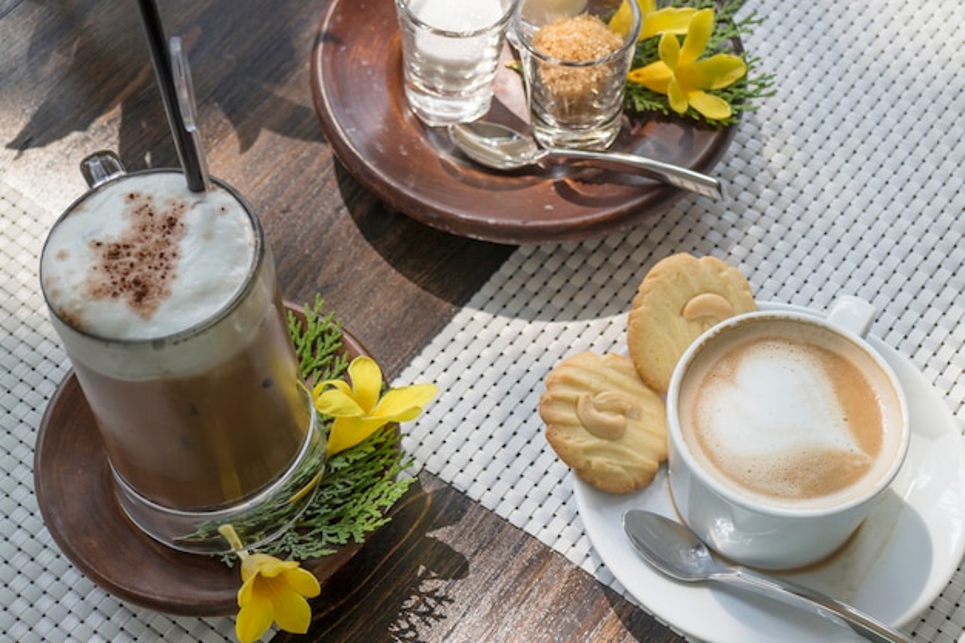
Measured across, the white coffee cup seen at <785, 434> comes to 8.2 cm.
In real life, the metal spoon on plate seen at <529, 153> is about 11.4 cm long.
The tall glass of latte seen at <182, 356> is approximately 6.9 cm in width.
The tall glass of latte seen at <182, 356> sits 62.7 cm from the camera.
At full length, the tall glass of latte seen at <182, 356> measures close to 13.4 cm.
